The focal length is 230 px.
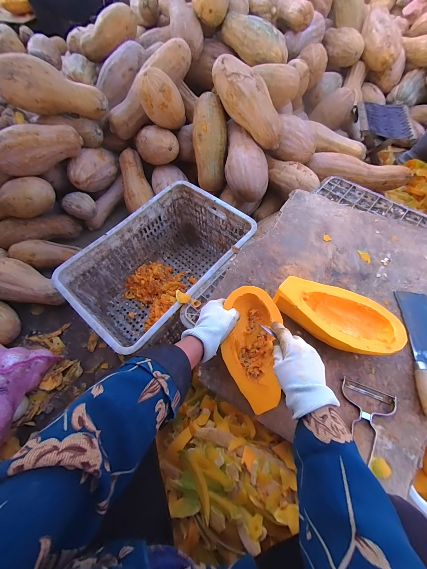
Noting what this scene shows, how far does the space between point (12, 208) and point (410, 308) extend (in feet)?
4.063

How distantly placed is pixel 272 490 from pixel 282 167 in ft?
3.102

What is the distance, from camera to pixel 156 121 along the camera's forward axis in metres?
0.851

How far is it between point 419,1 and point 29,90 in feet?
7.709

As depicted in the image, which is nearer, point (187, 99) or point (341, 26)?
point (187, 99)

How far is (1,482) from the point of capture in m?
0.191

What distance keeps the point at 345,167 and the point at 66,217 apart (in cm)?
114.6

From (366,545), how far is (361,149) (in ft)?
3.825

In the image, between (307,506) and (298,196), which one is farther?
(298,196)

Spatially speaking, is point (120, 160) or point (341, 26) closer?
point (120, 160)

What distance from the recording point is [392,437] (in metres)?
0.418

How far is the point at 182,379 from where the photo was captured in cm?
34.6

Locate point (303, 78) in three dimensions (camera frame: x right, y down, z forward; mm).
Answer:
(359, -819, 926)

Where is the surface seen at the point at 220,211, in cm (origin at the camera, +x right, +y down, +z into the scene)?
(2.3, -24.3, 77.6)

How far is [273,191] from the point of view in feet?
3.242

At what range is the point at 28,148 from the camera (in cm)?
76.9

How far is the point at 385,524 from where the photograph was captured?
23.5cm

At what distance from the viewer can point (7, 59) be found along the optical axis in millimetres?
726

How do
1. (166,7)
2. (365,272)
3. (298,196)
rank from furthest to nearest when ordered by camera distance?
(166,7) > (298,196) > (365,272)

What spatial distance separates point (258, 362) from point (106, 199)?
966 millimetres

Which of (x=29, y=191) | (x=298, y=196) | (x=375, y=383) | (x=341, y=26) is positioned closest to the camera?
(x=375, y=383)

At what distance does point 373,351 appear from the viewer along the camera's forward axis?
416mm

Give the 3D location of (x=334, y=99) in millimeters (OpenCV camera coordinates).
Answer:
(519, -798, 1004)
